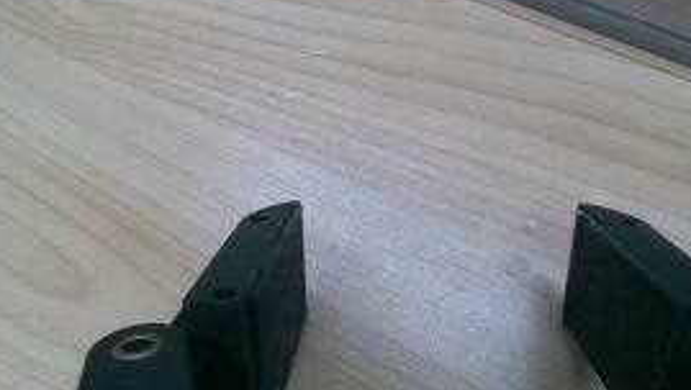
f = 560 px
the table at pixel (42,114) z-depth (millimetres): 139
pixel (602,324) z-depth (millimetres): 78
pixel (422,150) z-depth (millimetres): 126
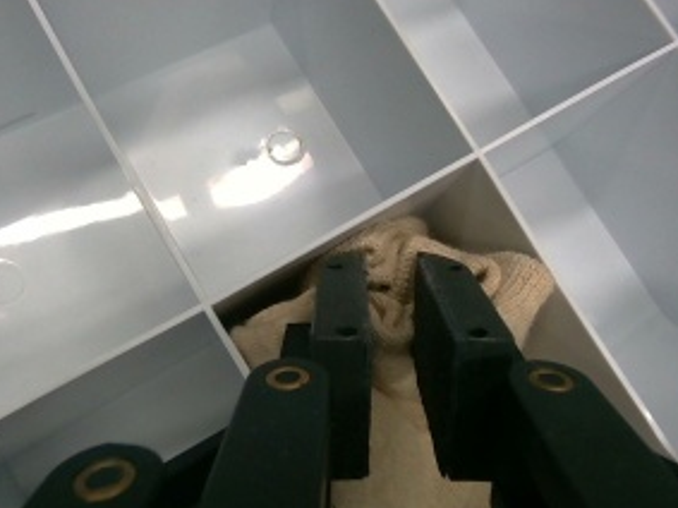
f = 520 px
the beige knitted cloth at pixel (501,276) z-depth (millimetres): 100
the white tray at pixel (130,219) z-depth (millimetres): 146
pixel (264,176) z-depth (millimetres): 155
